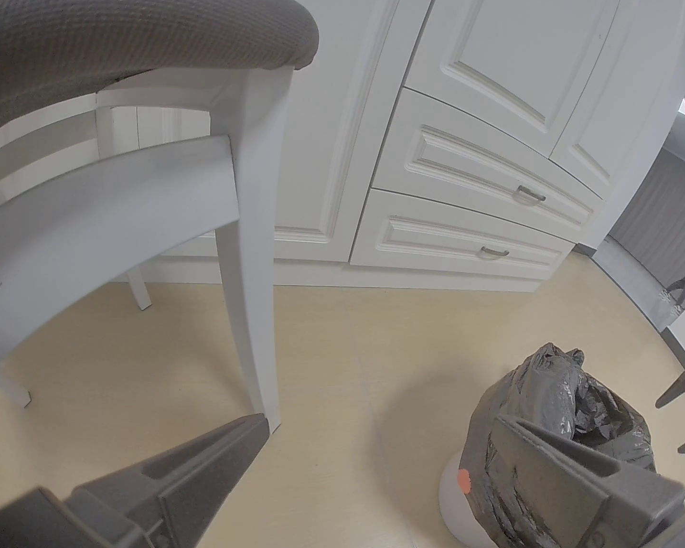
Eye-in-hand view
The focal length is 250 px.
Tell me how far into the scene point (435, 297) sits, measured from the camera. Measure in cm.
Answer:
66.3 centimeters
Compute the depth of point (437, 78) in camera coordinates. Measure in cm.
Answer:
32.6 centimeters
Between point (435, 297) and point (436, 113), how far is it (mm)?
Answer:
467 millimeters
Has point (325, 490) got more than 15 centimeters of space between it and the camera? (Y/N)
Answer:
Y
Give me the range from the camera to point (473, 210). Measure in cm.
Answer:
51.2 centimeters
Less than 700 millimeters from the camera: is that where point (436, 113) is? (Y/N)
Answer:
Y
